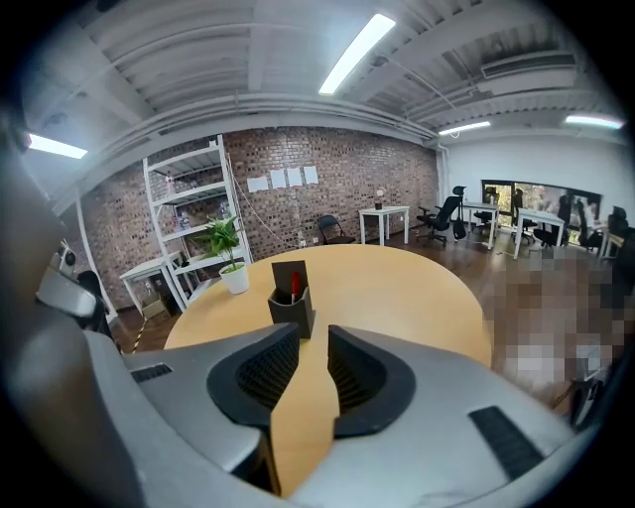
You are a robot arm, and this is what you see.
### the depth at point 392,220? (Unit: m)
3.111

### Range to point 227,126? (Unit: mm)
1630

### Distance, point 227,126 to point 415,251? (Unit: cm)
359.8

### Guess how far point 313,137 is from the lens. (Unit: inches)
83.8

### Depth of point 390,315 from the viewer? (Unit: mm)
317

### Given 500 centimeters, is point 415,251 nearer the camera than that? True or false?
True

